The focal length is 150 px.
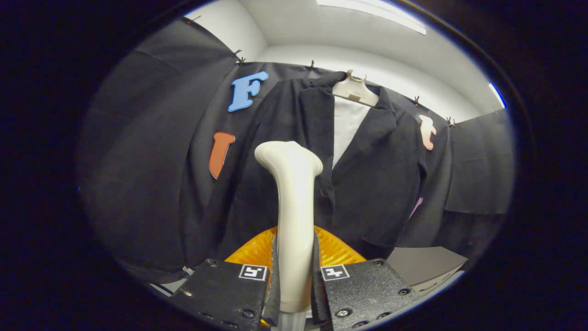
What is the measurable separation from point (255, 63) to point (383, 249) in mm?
1475

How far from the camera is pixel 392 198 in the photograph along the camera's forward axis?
0.25 m

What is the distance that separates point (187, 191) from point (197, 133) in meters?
0.43

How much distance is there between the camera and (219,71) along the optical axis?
751 millimetres

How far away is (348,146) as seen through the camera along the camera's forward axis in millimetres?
258

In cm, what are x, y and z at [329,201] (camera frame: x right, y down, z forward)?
(5.2, 5.7, 24.3)

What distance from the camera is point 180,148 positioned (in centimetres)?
66.4

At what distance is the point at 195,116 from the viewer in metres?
0.70

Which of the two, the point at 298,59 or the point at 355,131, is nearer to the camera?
the point at 355,131

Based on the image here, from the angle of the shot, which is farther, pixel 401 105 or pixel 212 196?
pixel 401 105

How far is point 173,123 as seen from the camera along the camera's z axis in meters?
0.59

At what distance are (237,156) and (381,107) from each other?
34.9 centimetres

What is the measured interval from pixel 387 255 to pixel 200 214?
1010 millimetres

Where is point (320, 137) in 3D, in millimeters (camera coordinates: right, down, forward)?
(41, -73, 270)

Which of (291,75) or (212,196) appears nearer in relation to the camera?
(212,196)

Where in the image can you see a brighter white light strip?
[373,10]

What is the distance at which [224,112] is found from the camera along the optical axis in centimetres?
81.8

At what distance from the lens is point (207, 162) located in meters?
0.79
